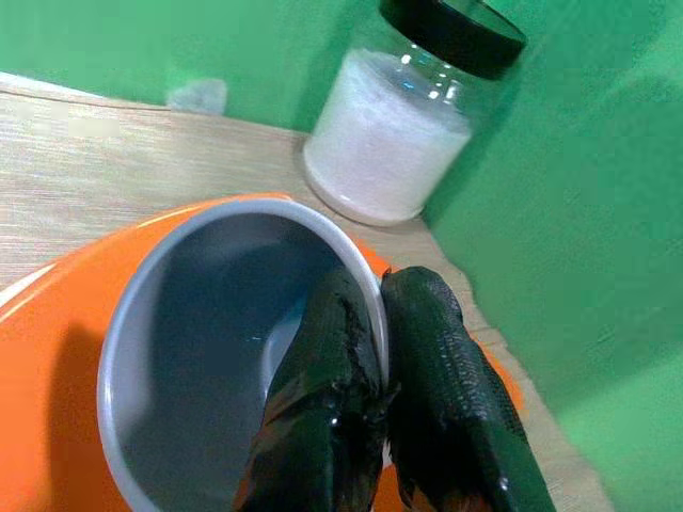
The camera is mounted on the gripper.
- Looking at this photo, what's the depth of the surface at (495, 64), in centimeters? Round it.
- 25 centimeters
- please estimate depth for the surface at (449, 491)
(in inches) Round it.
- 2 inches
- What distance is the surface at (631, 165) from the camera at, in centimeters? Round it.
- 24 centimeters
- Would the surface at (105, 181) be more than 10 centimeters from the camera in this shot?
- Yes
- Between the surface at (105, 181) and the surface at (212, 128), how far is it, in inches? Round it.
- 4 inches
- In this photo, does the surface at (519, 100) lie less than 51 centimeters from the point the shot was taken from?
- Yes
